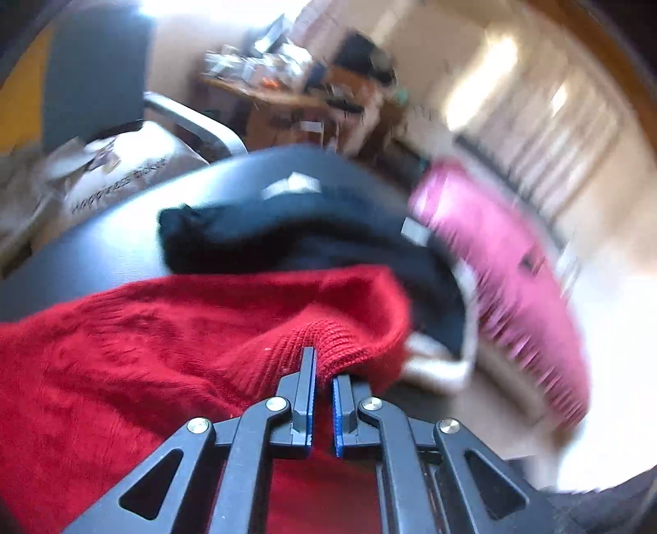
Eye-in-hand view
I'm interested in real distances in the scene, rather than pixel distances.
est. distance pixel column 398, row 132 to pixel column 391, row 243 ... 2792 millimeters
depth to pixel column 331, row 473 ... 171 millimeters
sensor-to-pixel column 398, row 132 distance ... 2407 millimeters
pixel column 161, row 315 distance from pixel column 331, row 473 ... 207 millimeters
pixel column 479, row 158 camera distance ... 2228 millimeters
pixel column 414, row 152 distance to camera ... 2386 millimeters
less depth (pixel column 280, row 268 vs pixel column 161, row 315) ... pixel column 161, row 315
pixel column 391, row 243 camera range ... 322 millimeters
